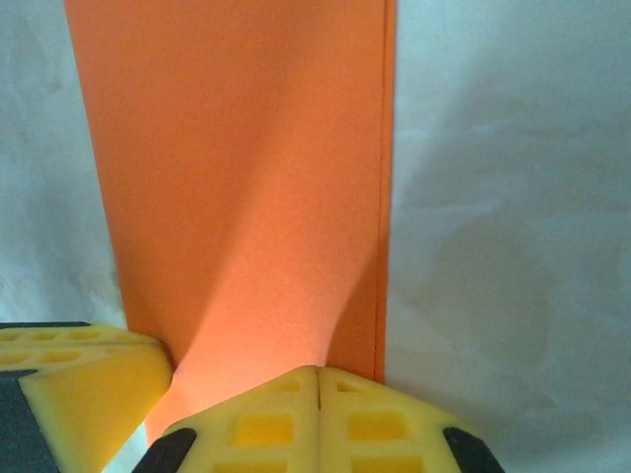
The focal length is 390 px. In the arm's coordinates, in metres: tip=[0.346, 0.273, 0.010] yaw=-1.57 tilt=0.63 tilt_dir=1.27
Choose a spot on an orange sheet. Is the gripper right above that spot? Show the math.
Orange sheet: at (240, 113)
Where the gripper would land: (321, 384)
Offset right in the image ≈ -0.021 m
Offset up in the image ≈ 0.063 m
Image right, in the arm's axes = (cos(yaw), sin(yaw)) = (cos(-1.57), sin(-1.57)) = (0.001, -1.000)
Image up, in the arm's axes = (-sin(yaw), cos(yaw)) = (1.000, 0.001)
Move = offset right × image right + offset up × image up = -0.021 × (0.001, -1.000) + 0.063 × (1.000, 0.001) = (0.063, 0.021) m
New position = tip + move = (0.346, 0.273) + (0.063, 0.021) = (0.409, 0.294) m
Distance to move = √(0.063² + 0.021²) = 0.066 m
Lined up (within 0.02 m)? 0.066 ≥ 0.02, so no
